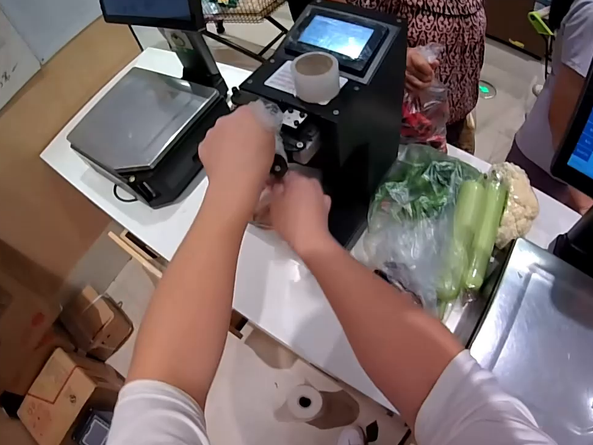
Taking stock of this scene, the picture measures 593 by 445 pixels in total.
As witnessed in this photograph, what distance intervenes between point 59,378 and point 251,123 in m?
1.29

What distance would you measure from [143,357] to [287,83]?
384mm

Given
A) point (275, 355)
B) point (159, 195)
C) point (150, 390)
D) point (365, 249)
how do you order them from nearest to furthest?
point (150, 390), point (365, 249), point (159, 195), point (275, 355)

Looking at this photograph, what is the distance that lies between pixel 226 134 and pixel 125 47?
3.671 feet

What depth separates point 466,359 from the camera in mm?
309

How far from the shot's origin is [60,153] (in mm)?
1027

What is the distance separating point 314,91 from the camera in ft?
1.49

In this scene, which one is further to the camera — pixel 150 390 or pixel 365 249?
pixel 365 249

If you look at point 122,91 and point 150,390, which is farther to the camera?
point 122,91

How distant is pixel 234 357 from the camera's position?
1511 mm

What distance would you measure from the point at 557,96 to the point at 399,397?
0.70 m

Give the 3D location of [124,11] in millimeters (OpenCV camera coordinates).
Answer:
(-595, -761, 1079)

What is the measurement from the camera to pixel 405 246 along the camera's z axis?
678 millimetres

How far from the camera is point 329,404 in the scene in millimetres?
1279

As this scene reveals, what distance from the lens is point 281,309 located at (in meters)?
0.73

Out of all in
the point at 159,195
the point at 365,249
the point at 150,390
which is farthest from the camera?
the point at 159,195

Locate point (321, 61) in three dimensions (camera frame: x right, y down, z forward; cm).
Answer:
(3.3, -19.9, 43.5)

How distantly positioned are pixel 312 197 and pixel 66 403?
1259mm

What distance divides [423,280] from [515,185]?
0.28 metres

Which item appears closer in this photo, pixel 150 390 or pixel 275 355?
pixel 150 390

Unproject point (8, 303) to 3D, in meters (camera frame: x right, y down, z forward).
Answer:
(-0.899, 0.246, 0.900)

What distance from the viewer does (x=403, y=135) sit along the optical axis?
822 mm

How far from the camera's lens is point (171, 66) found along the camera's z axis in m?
1.08
